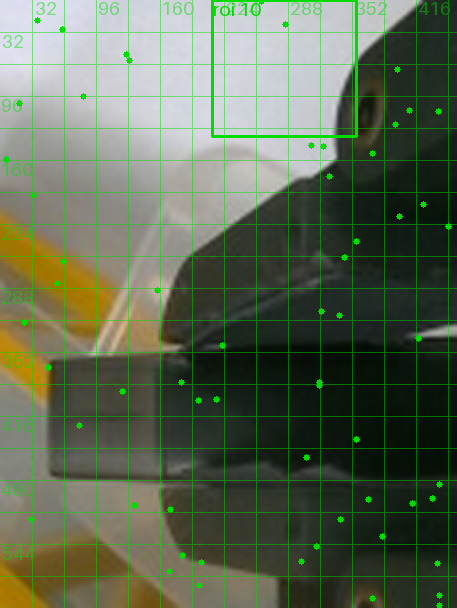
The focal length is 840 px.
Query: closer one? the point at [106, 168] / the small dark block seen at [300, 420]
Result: The small dark block seen at [300, 420].
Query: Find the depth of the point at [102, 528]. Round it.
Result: 17 centimeters.
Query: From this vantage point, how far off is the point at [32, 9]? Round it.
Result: 46 centimeters.
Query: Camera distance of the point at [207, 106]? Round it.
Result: 40 centimeters.
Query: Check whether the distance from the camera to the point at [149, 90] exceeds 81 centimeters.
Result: Nope.
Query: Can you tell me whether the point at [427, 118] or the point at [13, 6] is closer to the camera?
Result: The point at [427, 118].
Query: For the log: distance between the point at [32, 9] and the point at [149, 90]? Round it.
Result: 9 centimeters.
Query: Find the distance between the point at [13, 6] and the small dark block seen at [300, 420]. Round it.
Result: 43 centimeters.
